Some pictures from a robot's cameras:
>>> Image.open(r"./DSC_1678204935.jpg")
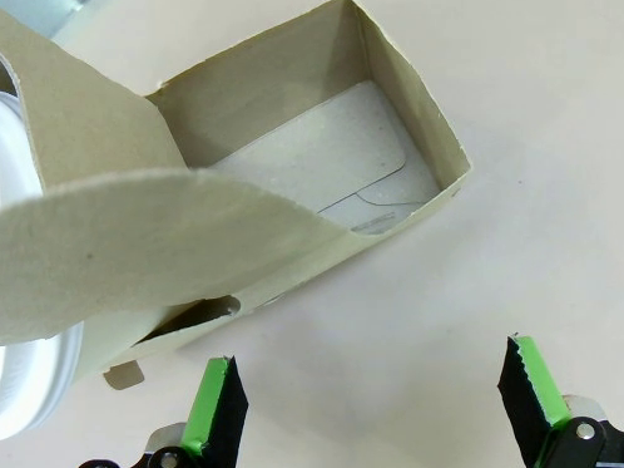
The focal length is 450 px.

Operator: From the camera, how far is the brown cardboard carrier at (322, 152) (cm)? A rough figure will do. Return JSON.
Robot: {"result_cm": 25}
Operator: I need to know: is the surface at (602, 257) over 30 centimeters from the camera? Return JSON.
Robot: {"result": false}
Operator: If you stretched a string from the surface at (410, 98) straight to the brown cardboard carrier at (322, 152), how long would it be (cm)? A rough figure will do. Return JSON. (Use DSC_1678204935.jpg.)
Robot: {"result_cm": 6}
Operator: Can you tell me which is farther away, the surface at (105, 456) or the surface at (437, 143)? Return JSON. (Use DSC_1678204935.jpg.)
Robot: {"result": "surface at (105, 456)"}
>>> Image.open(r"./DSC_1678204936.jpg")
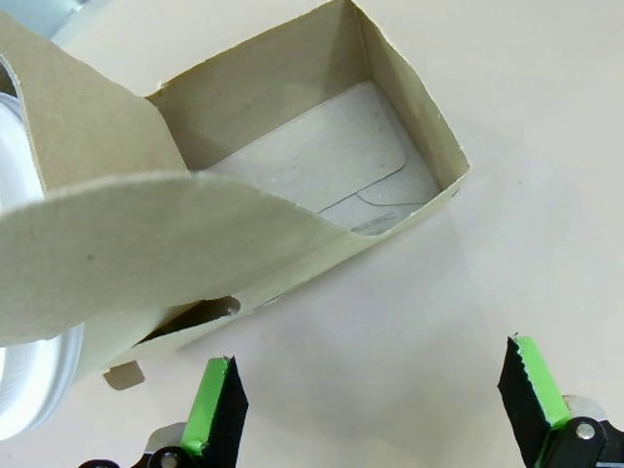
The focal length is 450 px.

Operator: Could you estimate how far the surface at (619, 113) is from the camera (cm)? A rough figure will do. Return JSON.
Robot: {"result_cm": 21}
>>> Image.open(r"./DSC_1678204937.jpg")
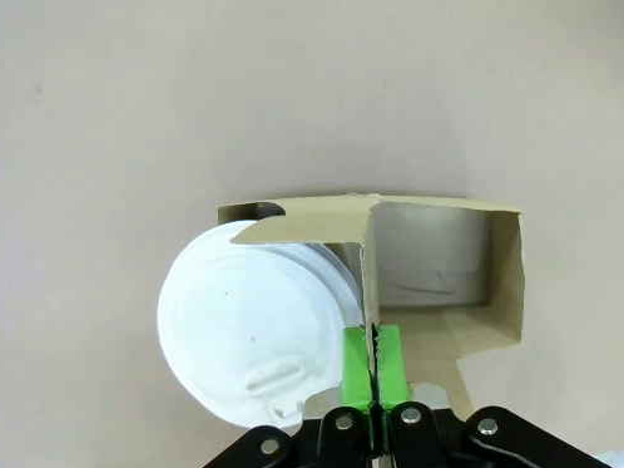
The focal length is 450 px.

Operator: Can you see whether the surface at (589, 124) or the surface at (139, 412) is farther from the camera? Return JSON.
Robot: {"result": "surface at (139, 412)"}
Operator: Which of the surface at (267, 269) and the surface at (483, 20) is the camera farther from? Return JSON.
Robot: {"result": "surface at (483, 20)"}
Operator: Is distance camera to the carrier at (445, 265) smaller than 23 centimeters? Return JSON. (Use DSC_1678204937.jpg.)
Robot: {"result": false}
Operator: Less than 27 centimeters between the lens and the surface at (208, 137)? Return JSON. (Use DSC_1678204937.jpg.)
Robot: {"result": false}
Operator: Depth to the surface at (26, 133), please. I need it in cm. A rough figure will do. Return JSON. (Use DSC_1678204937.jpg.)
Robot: {"result_cm": 38}
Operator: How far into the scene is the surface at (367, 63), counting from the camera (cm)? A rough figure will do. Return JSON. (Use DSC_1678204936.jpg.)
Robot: {"result_cm": 23}
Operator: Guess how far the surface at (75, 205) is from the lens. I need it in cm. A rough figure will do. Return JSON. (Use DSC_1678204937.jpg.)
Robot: {"result_cm": 39}
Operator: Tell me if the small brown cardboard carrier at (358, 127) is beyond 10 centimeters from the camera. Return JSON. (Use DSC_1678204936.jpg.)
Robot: {"result": true}
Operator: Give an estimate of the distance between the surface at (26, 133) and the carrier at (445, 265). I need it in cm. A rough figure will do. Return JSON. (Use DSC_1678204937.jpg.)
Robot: {"result_cm": 42}
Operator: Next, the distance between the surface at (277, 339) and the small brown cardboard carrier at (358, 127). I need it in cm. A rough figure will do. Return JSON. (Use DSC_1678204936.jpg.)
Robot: {"result_cm": 12}
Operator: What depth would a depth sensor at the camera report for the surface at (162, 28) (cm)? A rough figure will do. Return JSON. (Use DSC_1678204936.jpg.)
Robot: {"result_cm": 28}
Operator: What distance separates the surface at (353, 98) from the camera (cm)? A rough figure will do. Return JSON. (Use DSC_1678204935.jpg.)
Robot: {"result_cm": 25}
